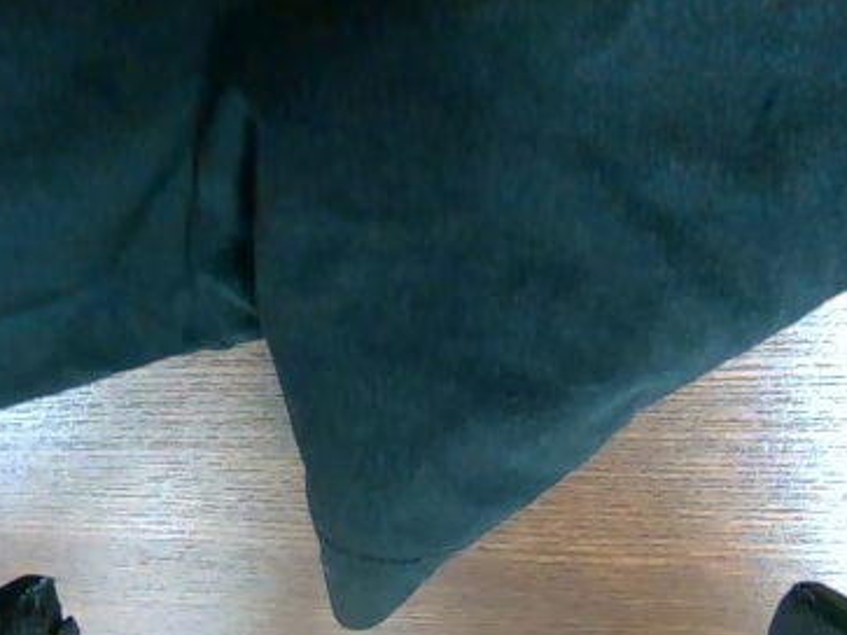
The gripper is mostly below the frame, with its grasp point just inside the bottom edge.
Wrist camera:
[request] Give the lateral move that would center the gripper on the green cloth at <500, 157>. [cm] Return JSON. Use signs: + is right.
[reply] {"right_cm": 1.6}
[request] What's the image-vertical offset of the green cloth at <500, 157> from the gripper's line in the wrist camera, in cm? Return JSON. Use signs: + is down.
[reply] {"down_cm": -4.2}
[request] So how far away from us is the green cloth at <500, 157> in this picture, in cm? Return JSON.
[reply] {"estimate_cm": 14.8}
